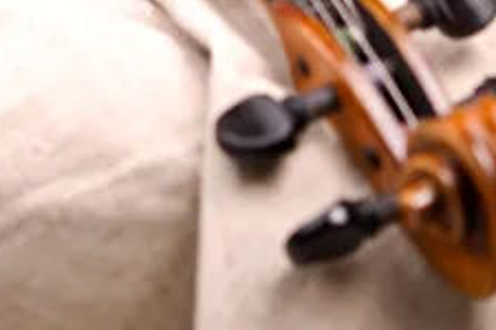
Q: I'd like the distance from the camera to the black tuning peg seen at <272, 124>. Answer in meters.
A: Roughly 0.548m
Q: Judging from the image, how far is the point at <131, 139> from the black tuning peg seen at <272, 124>, in meters?
A: Roughly 0.054m
Q: Tell me the distance between the camera and the point at <356, 60>. Answer in meters.
A: Roughly 0.548m
Q: What's the depth to the point at <131, 139>, in meters?
A: Roughly 0.591m
Q: how far away is the point at <311, 179> from the camera in this shot
Answer in meters.
A: Roughly 0.563m
